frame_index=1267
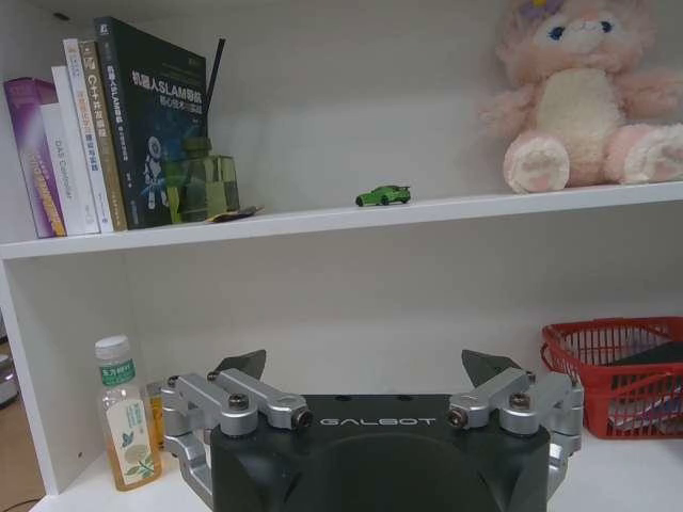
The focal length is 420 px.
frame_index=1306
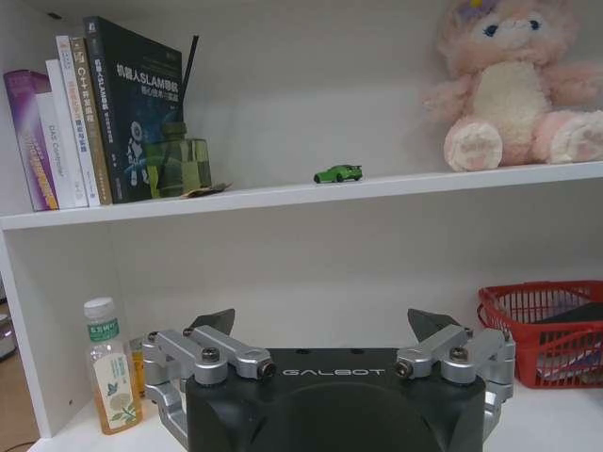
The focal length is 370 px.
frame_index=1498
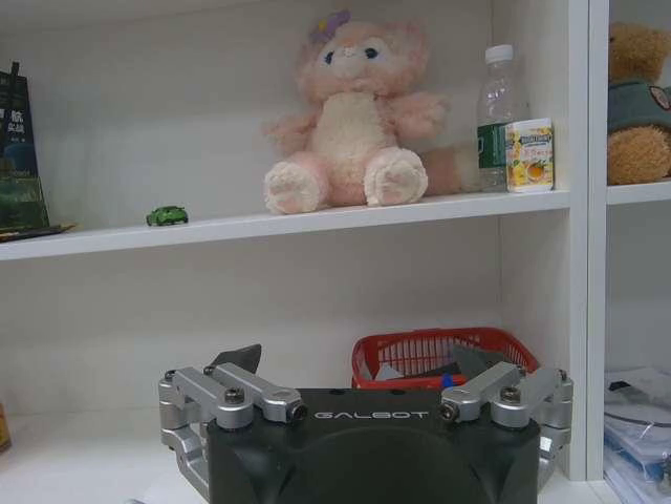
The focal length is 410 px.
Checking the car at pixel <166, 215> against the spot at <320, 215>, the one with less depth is the spot at <320, 215>.
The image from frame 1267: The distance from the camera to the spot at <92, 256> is 664 millimetres.
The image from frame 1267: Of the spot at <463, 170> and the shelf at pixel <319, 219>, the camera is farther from the spot at <463, 170>.
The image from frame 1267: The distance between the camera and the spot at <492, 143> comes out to 660 millimetres.
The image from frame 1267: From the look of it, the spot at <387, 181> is 684 millimetres from the camera.
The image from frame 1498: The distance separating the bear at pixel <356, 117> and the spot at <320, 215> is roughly 166 millimetres.
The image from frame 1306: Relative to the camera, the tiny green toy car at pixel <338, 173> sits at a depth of 527 millimetres.
